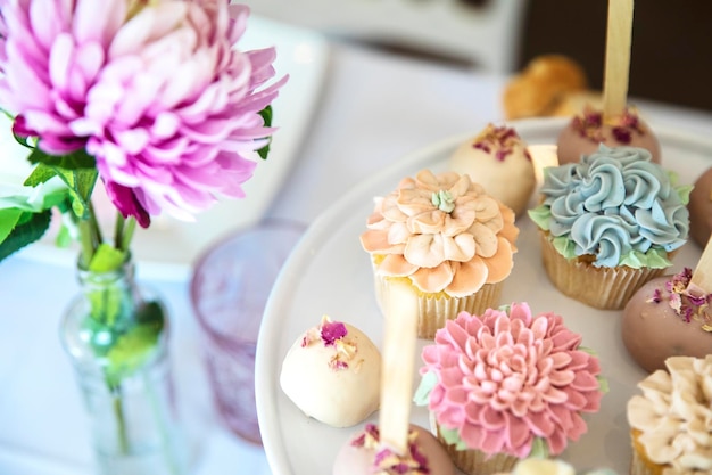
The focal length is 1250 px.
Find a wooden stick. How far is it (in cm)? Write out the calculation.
Location: (397, 367)
Edges: (395, 451), (402, 283)
Size in pixels = √((402 - 395)² + (451 - 283)²) = 168 px
True size ≈ 5.4 cm
Distance = focal length × true size / size in pixels = 1250 × 5.4 / 168 = 40.2 cm
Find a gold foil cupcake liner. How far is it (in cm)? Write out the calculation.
Location: (440, 304)
Edges: (378, 303), (498, 304)
Size in pixels = √((498 - 378)² + (304 - 303)²) = 120 px
True size ≈ 4.6 cm
Distance = focal length × true size / size in pixels = 1250 × 4.6 / 120 = 47.9 cm
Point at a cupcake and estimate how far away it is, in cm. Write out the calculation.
Location: (440, 246)
Edges: (391, 193), (495, 305)
Size in pixels = √((495 - 391)² + (305 - 193)²) = 153 px
True size ≈ 5.8 cm
Distance = focal length × true size / size in pixels = 1250 × 5.8 / 153 = 47.4 cm
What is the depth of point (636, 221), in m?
0.477
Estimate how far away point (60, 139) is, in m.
0.404
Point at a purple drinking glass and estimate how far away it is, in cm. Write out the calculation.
Location: (238, 313)
Edges: (224, 423), (251, 227)
Size in pixels = √((251 - 224)² + (423 - 227)²) = 198 px
True size ≈ 10.2 cm
Distance = focal length × true size / size in pixels = 1250 × 10.2 / 198 = 64.4 cm
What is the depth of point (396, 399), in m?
0.405
